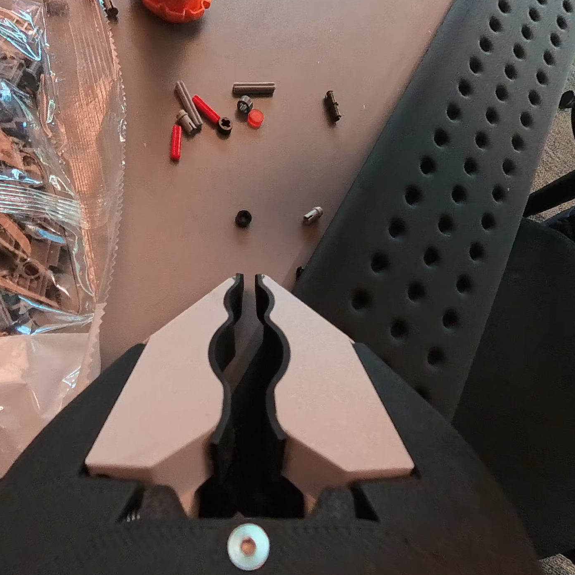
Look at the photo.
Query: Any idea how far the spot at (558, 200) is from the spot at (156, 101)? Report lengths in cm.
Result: 70.8
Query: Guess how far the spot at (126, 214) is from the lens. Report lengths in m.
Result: 0.144
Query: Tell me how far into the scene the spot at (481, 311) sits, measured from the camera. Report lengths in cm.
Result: 18.2
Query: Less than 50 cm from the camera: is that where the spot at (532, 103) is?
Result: Yep
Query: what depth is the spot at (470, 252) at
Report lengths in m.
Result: 0.195
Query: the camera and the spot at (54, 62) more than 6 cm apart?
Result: Yep
